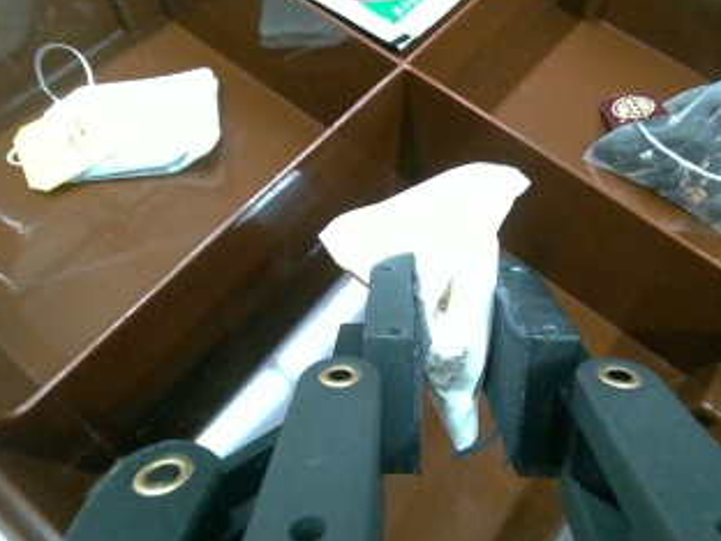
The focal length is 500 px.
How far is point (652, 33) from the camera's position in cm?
19.9

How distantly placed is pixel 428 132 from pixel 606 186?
7.4 centimetres

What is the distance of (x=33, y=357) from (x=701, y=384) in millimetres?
191

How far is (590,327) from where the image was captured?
0.153m

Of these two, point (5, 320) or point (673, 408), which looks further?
point (5, 320)

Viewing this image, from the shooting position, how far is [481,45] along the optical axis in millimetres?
165

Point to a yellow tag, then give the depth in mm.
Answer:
(65, 151), 174 mm

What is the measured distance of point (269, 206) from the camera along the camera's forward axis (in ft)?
0.402

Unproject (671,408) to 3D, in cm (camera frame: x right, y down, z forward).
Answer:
(3.9, 1.7, 5.9)

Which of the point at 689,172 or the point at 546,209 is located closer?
the point at 546,209

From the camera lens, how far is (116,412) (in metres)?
0.124

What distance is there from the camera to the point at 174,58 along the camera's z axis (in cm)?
19.8

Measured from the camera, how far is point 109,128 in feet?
0.579

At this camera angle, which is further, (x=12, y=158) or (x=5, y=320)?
(x=12, y=158)

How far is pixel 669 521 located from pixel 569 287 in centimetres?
11.8

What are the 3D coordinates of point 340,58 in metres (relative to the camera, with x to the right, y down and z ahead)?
(-0.006, -0.064, 0.153)

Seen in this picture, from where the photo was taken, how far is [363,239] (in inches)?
4.40

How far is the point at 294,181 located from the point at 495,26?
95 mm

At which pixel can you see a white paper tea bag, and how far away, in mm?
(458,230), 106 mm

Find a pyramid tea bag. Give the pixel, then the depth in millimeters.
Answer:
(689, 151), 158 millimeters
